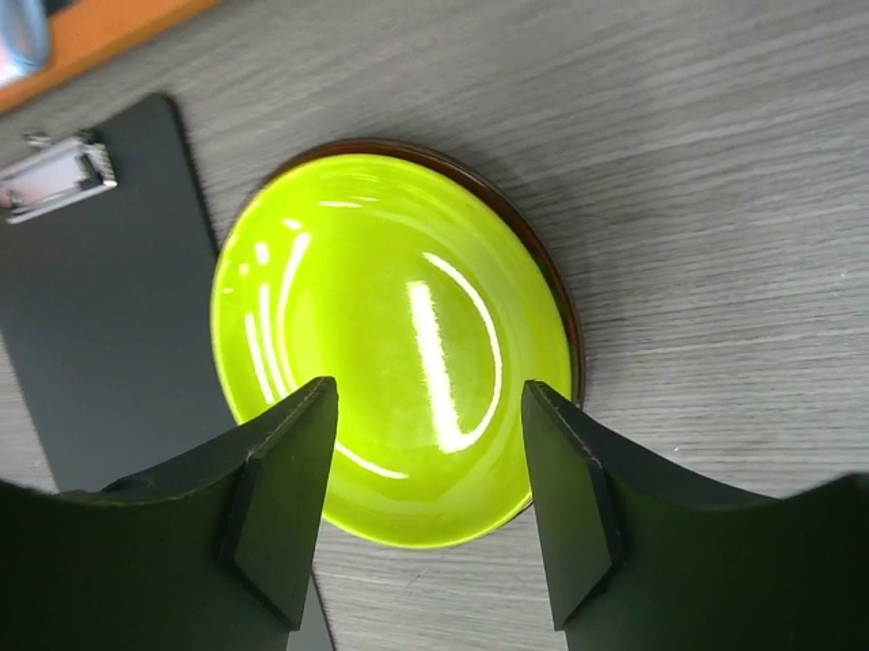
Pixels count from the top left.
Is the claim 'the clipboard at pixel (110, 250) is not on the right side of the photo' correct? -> Yes.
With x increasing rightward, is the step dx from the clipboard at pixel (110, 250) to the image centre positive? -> Yes.
